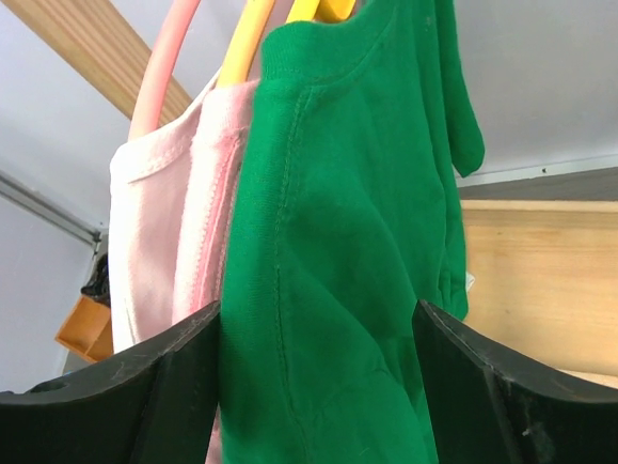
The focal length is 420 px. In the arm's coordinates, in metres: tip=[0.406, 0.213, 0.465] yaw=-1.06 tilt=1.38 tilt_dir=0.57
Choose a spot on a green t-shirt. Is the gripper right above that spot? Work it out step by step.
Green t-shirt: pixel (348, 229)
Spot straight below the gripper: (328, 319)
Error right in the picture ≈ 0.010 m
Error up in the picture ≈ 0.037 m
Picture right, in the arm's axes = (cos(yaw), sin(yaw)) = (cos(-1.06), sin(-1.06)) = (0.489, -0.872)
Picture up, in the arm's axes = (-sin(yaw), cos(yaw)) = (0.872, 0.489)
Move = error right · picture right + error up · picture up = 0.010 · (0.489, -0.872) + 0.037 · (0.872, 0.489) = (0.037, 0.009) m
New position = tip + move = (0.406, 0.213) + (0.037, 0.009) = (0.443, 0.222) m
Distance to move = √(0.037² + 0.009²) = 0.038 m
Lined up (within 0.02 m)? 0.038 ≥ 0.02, so no
